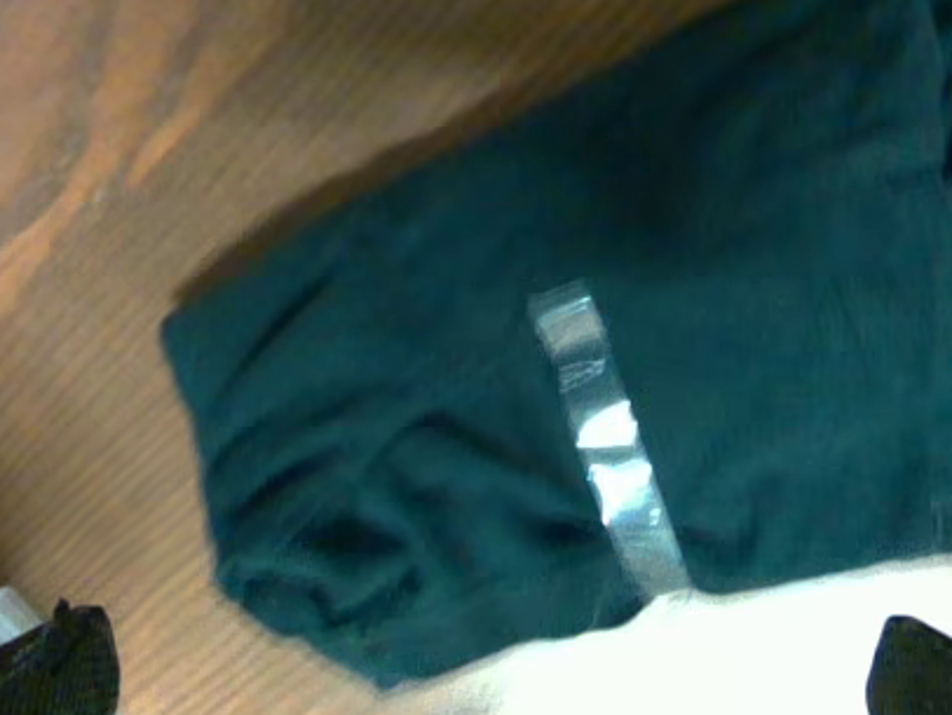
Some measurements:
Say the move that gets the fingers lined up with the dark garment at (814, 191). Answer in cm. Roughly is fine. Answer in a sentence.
6 centimeters to the right and 5 centimeters up should do it.

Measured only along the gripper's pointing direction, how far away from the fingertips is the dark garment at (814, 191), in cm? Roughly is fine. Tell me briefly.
Something like 8 centimeters.

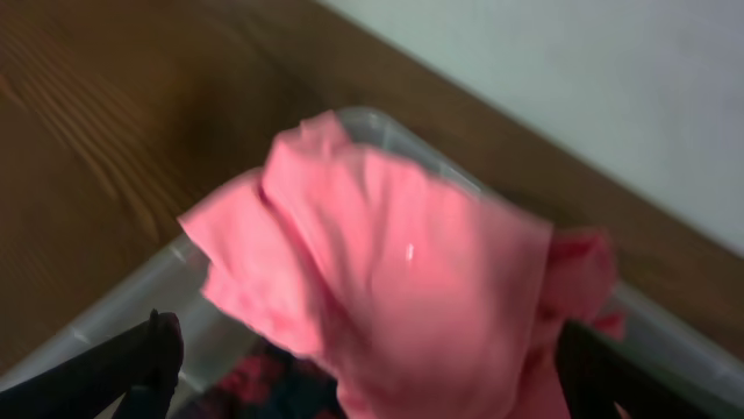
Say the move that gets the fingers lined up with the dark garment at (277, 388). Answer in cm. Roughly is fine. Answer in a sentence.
5 centimeters to the left and 11 centimeters down should do it.

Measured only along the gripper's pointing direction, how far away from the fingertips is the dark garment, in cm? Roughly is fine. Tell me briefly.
Something like 8 centimeters.

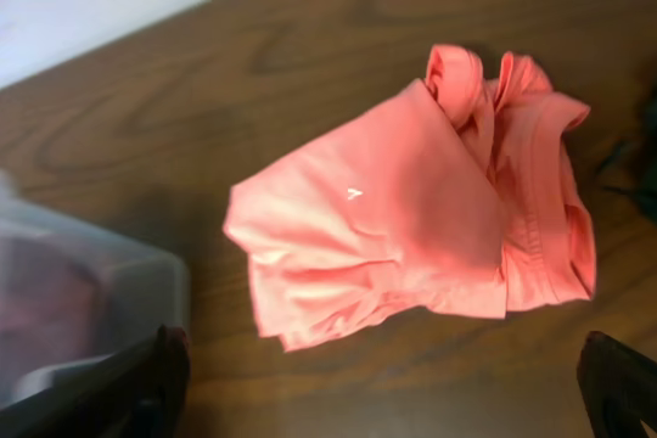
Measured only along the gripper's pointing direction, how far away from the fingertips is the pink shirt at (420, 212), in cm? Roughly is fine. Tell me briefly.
Something like 12 centimeters.

